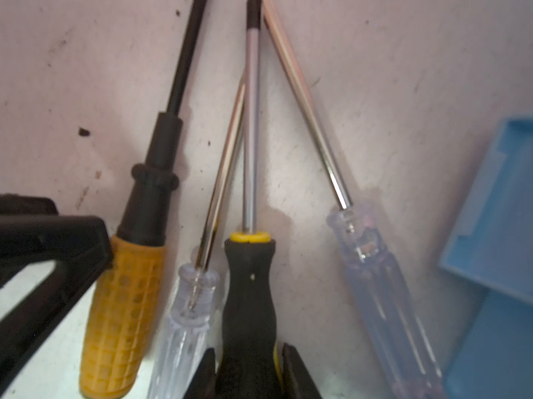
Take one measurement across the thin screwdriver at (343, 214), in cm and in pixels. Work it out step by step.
True size ≈ 1.6 cm
Edge pixels: (327, 221), (370, 204)
Size in the image = sqrt((370 - 327)^2 + (221 - 204)^2) = 46 px
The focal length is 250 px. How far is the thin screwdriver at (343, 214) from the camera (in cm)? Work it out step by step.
Depth = focal length * true size / size in the image = 250 * 1.6 / 46 = 8.7 cm
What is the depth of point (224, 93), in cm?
9.0
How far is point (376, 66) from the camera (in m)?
0.08
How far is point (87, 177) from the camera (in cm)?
9.8
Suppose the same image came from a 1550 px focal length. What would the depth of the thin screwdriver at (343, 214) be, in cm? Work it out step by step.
Depth = focal length * true size / size in the image = 1550 * 1.6 / 46 = 53.9 cm
